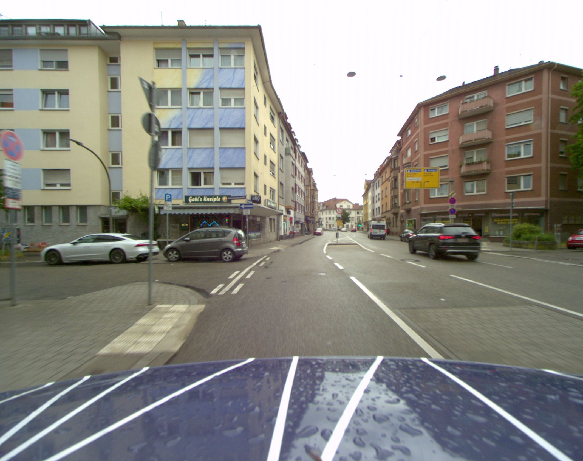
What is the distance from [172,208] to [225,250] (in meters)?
6.87

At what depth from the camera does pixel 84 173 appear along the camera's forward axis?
57.8 ft

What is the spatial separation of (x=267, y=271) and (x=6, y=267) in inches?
258

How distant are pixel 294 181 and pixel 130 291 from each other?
28.7m

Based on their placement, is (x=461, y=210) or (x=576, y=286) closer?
(x=576, y=286)

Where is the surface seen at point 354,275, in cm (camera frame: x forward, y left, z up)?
(985, -251, -176)

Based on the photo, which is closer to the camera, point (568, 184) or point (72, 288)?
point (72, 288)

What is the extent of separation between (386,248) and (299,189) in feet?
72.5

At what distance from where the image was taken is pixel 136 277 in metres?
8.82

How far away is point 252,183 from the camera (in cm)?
1764

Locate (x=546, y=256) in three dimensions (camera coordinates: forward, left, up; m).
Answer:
(15.21, -15.87, -1.60)

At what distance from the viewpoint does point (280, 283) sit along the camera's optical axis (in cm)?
735

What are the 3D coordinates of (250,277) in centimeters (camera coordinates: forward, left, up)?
(847, 138, -157)

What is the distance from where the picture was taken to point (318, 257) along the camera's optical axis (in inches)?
661

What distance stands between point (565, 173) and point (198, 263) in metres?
33.9

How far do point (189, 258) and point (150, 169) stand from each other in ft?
24.1

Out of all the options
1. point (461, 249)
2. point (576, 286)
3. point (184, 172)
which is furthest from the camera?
point (184, 172)

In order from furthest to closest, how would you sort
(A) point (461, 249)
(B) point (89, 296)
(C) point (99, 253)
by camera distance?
(C) point (99, 253) > (A) point (461, 249) > (B) point (89, 296)

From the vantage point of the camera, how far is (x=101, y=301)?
6.06 m

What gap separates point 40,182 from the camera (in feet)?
58.0

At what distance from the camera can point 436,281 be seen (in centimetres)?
821

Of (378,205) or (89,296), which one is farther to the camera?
(378,205)

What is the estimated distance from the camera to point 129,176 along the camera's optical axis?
56.8 ft
